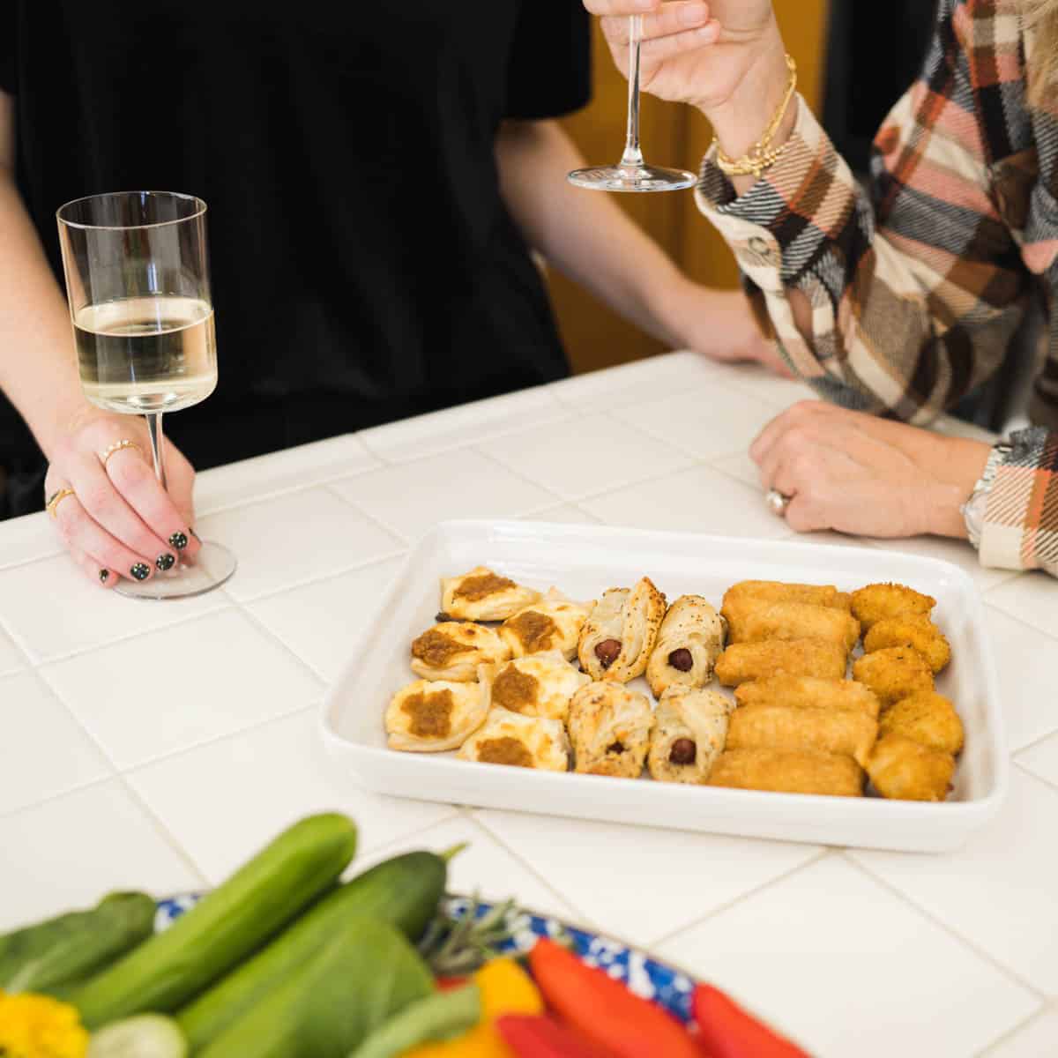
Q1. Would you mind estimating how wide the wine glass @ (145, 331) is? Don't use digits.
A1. eight centimetres

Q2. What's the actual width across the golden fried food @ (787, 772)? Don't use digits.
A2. two centimetres

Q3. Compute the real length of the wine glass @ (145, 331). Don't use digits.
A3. twenty-five centimetres

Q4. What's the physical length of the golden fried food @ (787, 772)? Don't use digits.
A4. eight centimetres

